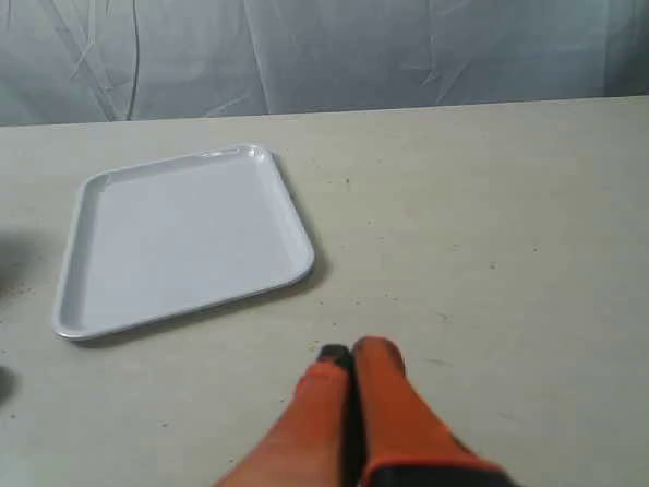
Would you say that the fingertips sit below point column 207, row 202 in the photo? yes
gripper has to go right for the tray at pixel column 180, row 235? no
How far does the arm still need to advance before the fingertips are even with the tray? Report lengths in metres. 0.348 m
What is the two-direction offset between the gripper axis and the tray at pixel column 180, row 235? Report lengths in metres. 0.145 m to the left and 0.090 m down
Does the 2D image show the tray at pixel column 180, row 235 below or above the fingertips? above
